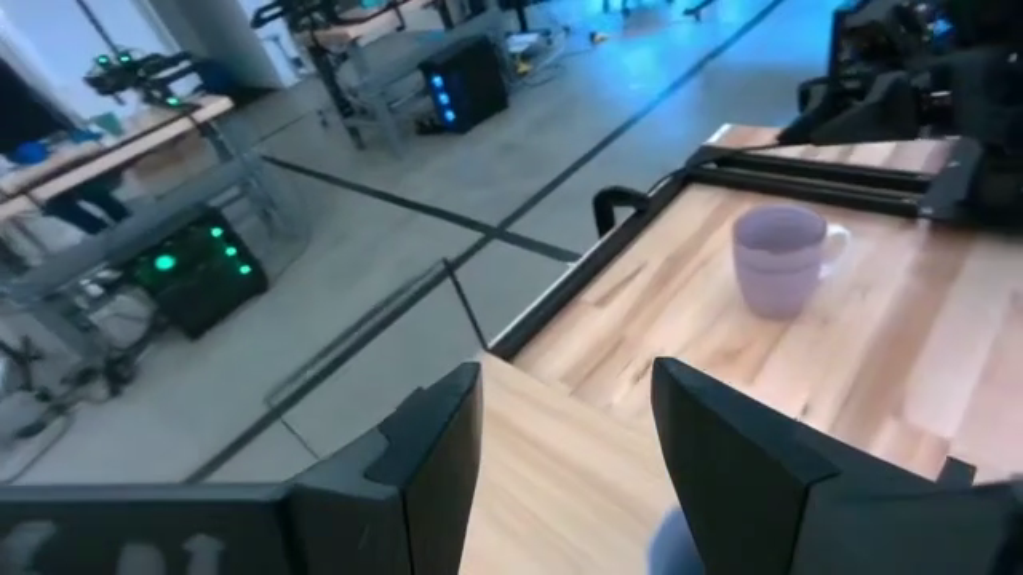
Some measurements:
The width across the purple mug works out to 10 cm.
